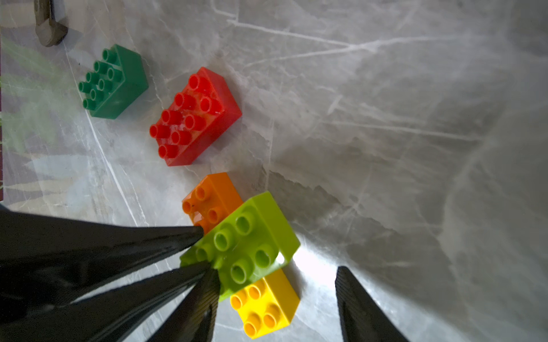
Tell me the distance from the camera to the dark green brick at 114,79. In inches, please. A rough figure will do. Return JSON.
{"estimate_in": 6}

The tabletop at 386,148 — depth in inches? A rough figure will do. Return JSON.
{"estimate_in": 4}

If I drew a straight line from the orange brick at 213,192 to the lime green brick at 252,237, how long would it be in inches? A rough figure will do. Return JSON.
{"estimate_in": 2}

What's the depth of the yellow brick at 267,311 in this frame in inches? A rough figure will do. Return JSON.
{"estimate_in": 4}

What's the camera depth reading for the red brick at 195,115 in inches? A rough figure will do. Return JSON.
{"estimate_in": 5}

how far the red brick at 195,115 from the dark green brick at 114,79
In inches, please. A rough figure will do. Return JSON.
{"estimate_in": 4}

